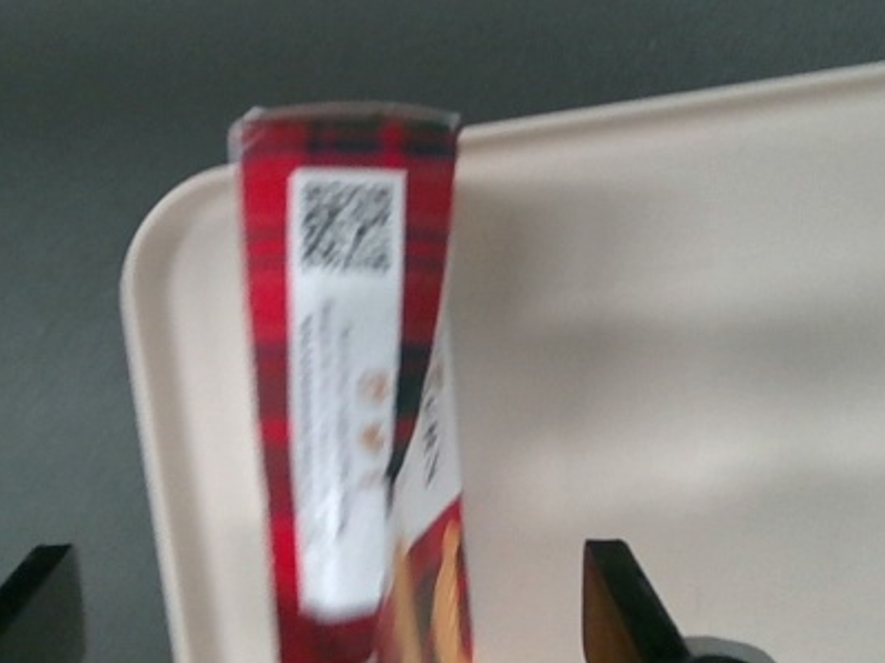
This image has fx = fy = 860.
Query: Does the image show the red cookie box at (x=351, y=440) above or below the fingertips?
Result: above
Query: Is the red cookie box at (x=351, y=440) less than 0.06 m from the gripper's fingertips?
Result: yes
